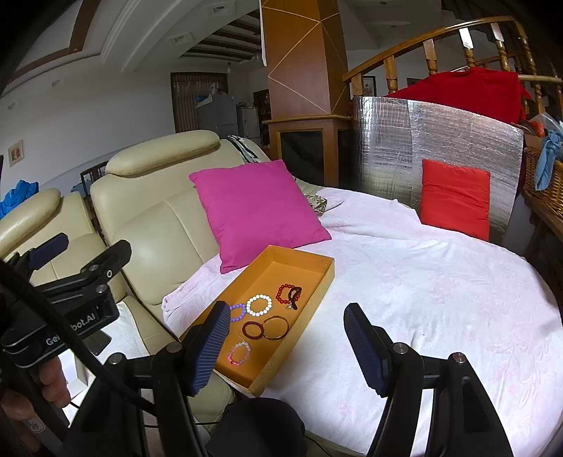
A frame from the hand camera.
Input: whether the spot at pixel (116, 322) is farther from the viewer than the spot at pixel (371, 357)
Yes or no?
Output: Yes
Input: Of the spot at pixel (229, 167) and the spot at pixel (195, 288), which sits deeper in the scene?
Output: The spot at pixel (229, 167)
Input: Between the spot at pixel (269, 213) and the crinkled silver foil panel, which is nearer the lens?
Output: The spot at pixel (269, 213)
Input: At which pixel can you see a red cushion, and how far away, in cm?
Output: (456, 197), 77.0 centimetres
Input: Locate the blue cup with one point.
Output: Not in frame
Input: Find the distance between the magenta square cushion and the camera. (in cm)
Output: 66.1 centimetres
